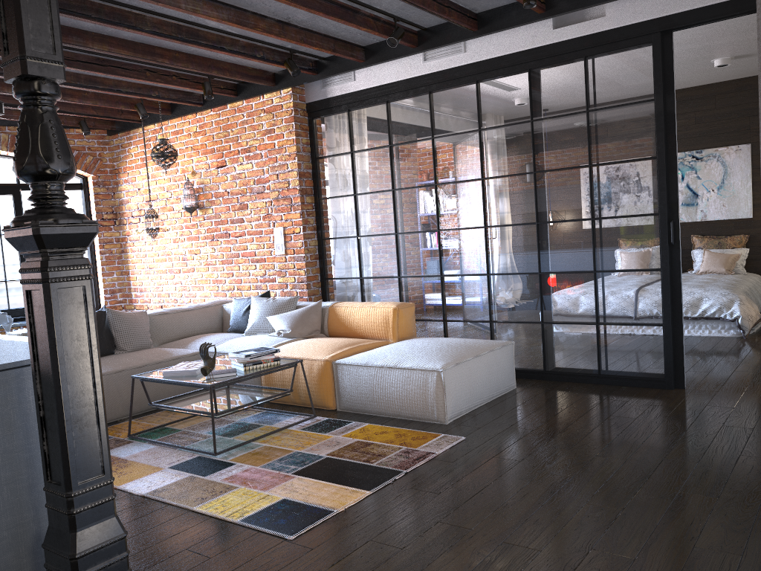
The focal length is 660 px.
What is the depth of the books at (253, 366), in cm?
419.0
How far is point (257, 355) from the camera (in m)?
4.181
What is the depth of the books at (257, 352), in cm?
418.7
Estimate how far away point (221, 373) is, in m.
3.933
